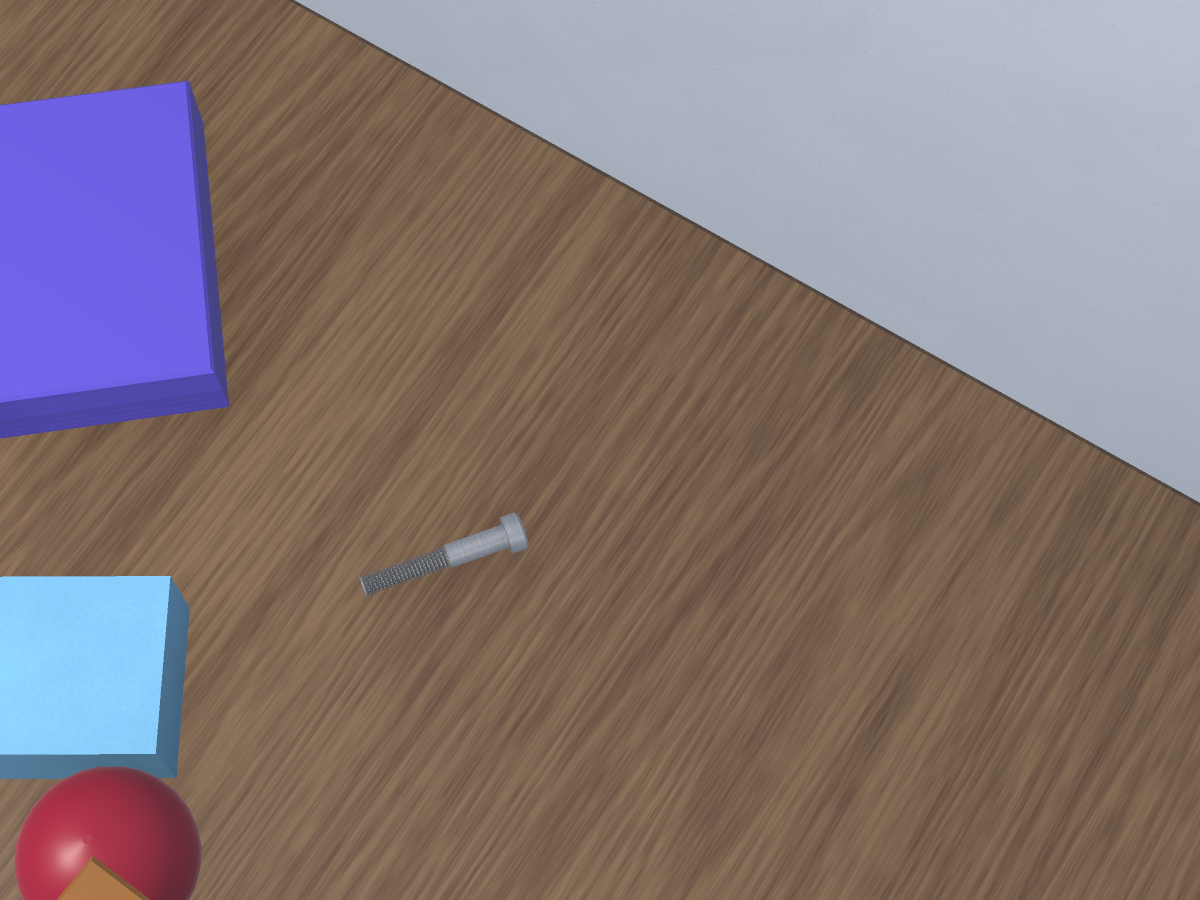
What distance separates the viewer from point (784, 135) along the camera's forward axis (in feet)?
3.02

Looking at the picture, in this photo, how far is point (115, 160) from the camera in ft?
1.62

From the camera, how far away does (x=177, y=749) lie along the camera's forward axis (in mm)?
456

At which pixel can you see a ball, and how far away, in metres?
(112, 832), 0.411 metres

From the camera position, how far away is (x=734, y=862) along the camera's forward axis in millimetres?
448

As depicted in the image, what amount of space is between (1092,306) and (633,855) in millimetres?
518

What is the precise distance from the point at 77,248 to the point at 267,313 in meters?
0.05

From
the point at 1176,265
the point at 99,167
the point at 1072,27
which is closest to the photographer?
the point at 99,167

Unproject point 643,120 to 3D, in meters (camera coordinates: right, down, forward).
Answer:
(0.022, -0.167, 0.985)

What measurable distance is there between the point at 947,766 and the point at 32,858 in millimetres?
207

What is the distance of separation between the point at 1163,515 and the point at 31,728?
274 mm

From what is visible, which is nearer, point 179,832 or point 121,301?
point 179,832

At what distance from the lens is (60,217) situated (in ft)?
1.60

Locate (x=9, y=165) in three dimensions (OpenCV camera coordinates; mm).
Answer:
(-149, -72, 493)

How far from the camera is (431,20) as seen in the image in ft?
3.37

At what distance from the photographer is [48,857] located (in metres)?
0.41

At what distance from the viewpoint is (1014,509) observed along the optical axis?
48.2 cm

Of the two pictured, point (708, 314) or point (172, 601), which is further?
point (708, 314)
